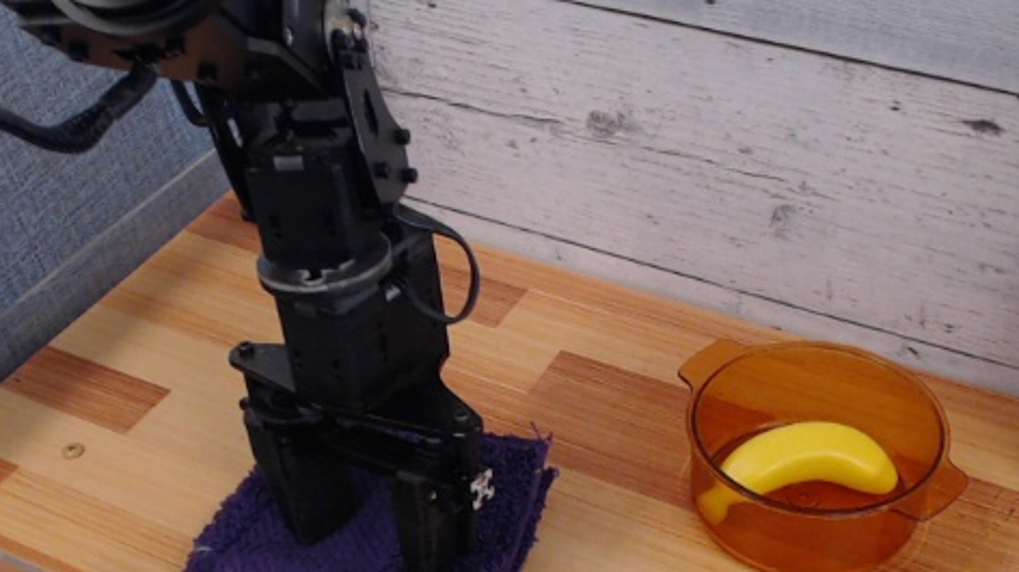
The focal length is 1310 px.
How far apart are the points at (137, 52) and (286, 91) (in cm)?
4.0
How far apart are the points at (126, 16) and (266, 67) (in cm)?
5.3
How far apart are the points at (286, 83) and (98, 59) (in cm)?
4.6
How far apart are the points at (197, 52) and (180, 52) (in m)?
0.004
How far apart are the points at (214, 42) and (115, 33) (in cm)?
2.2
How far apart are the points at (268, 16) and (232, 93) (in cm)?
3.3
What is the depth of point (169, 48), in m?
0.314
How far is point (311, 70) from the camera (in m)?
0.329
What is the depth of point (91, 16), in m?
0.277
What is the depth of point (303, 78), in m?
0.331
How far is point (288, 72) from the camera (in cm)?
32.6
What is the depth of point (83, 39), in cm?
30.1
